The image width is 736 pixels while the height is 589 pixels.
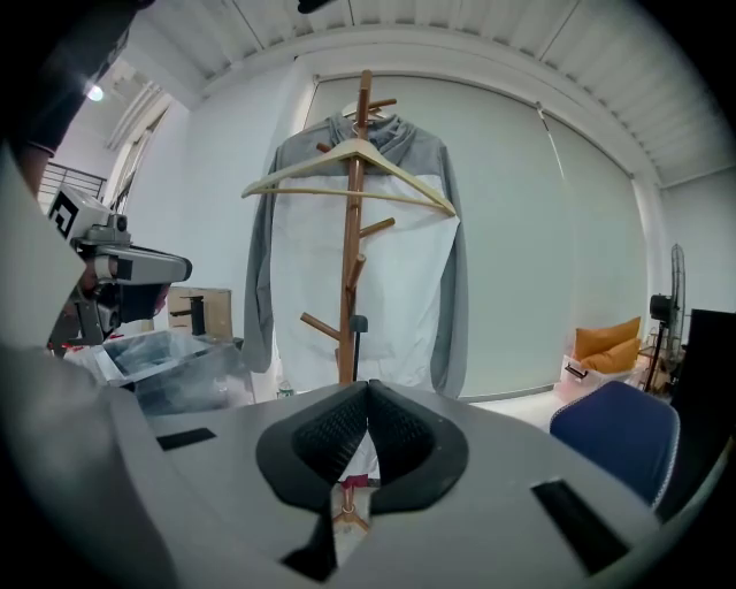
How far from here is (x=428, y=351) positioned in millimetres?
370

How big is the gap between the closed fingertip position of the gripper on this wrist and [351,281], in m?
0.22

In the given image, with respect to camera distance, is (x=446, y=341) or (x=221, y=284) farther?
(x=221, y=284)

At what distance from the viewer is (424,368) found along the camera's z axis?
1.249ft

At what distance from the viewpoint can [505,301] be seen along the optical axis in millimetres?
754

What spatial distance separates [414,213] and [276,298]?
36.5cm

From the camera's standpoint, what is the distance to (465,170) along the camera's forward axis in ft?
2.42

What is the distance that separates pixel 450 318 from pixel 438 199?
0.26m

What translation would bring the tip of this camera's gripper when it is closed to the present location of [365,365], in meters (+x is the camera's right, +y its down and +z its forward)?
(-0.001, 0.121, 0.301)

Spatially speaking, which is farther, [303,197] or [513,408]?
[513,408]

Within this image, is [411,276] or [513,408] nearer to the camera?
[411,276]

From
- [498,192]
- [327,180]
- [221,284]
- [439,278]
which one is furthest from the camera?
[498,192]

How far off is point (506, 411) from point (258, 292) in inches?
54.50

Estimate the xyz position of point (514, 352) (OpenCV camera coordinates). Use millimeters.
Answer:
(803, 320, 761)

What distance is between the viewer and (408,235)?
1.202ft

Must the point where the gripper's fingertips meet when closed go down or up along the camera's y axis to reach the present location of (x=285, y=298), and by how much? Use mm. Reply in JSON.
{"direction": "up", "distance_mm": 43}

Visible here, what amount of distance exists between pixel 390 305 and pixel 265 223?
1.134 ft

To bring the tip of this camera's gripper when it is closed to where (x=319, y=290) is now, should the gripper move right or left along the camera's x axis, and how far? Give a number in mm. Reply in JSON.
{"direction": "left", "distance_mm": 110}

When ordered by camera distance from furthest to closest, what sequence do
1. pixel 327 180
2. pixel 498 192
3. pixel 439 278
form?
pixel 498 192 > pixel 327 180 > pixel 439 278

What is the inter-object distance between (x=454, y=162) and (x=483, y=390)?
4.095 feet

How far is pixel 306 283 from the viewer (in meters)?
0.40

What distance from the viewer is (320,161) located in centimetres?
29.3

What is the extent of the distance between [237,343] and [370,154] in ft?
2.48

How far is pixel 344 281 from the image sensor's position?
33.8 centimetres

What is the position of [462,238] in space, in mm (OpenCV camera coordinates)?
(209, -123, 346)

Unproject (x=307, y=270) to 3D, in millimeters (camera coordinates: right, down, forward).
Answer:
(-145, -56, 400)

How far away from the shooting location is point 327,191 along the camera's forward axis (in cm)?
29.5
